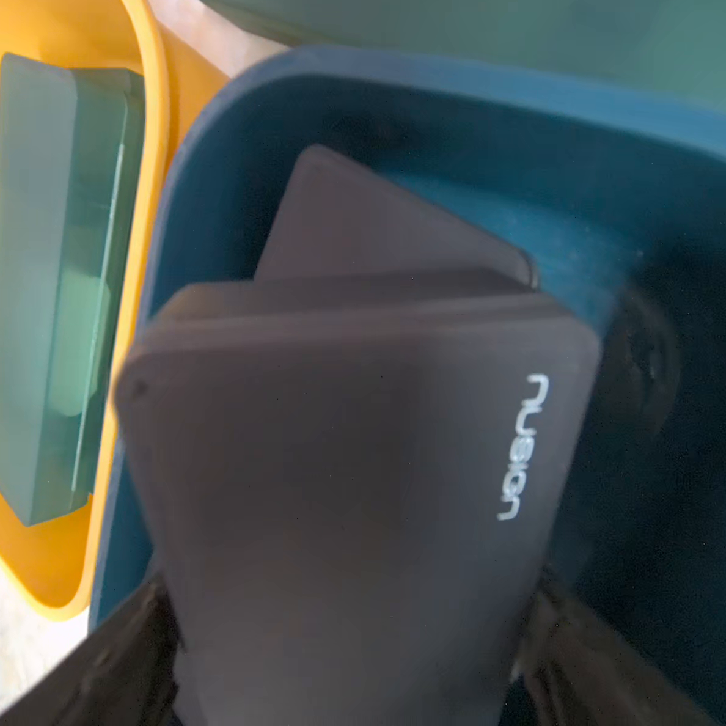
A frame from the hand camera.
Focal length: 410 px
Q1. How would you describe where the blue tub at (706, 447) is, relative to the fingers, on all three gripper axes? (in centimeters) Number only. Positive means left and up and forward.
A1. -9.6, 1.7, 2.6

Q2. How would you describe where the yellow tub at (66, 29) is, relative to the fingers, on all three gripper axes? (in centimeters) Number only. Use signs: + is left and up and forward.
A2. 12.8, 12.7, 16.8

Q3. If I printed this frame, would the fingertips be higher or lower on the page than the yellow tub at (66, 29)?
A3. lower

